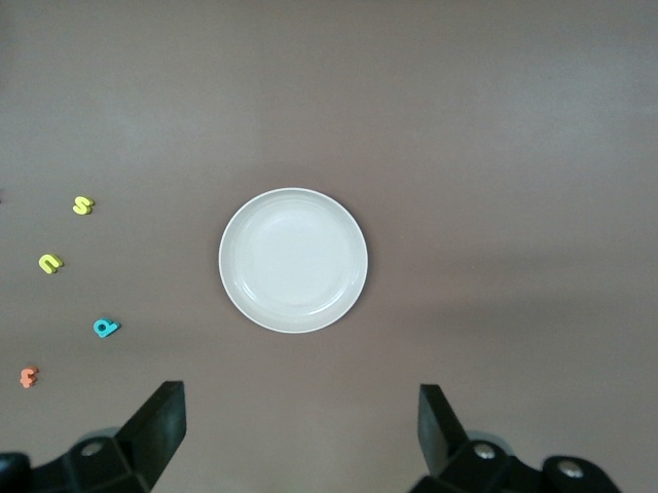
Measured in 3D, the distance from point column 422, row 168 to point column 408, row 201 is 47 millimetres.
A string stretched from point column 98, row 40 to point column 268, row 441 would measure 607 millimetres.
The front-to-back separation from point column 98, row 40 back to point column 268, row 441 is 96 millimetres.
